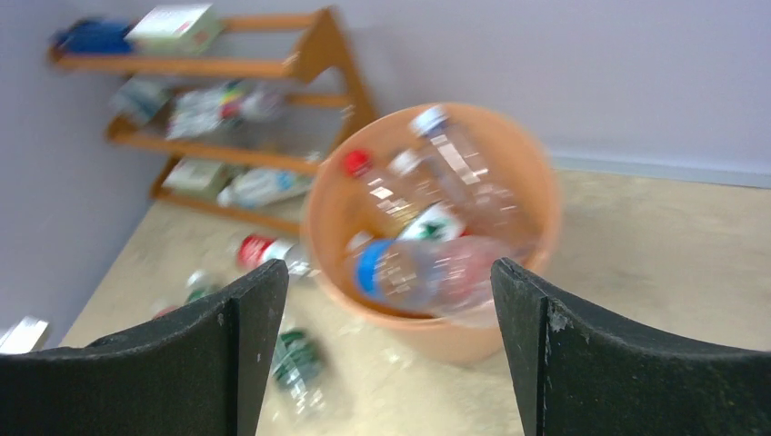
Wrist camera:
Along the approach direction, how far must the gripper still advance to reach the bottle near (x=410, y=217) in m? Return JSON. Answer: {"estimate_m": 0.176}
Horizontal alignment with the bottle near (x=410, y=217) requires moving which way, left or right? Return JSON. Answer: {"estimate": "right"}
